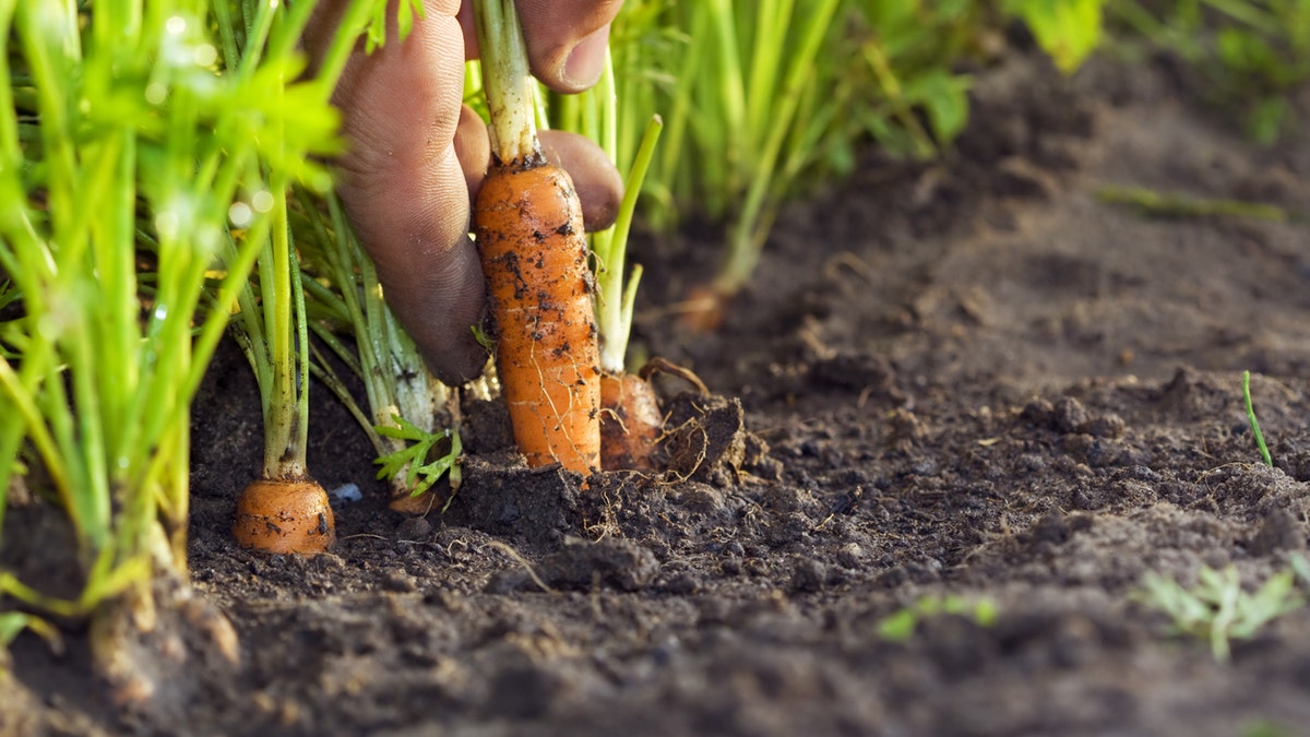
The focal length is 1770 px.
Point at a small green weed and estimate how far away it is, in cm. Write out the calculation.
Position in the image: (932, 608)
Endpoints: (878, 626), (995, 604)
Size in the image = sqrt((995 - 878)^2 + (626 - 604)^2) = 119 px
Real size: about 3.3 cm
Distance = focal length * real size / size in the image = 1770 * 3.3 / 119 = 49.1 cm
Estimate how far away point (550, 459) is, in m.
0.65
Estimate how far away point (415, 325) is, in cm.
64.0
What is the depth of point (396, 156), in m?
0.59
